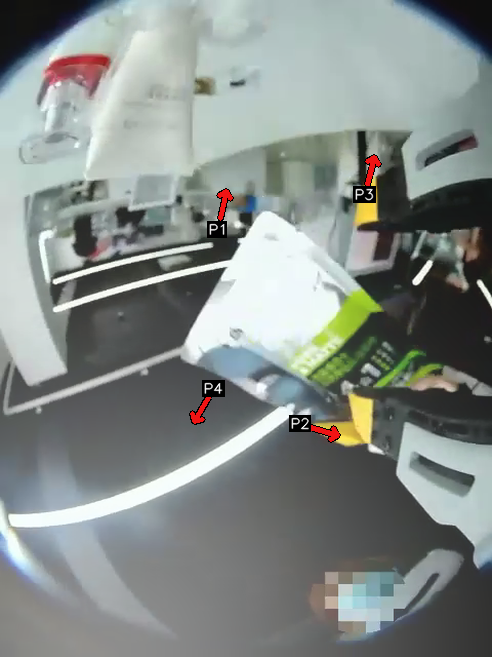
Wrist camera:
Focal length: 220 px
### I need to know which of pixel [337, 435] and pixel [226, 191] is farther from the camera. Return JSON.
{"result": "pixel [226, 191]"}

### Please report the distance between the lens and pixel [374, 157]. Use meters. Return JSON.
{"result_m": 1.26}

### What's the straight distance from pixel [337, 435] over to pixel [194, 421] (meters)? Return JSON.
{"result_m": 2.17}

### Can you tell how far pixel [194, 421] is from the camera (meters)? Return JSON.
{"result_m": 1.96}

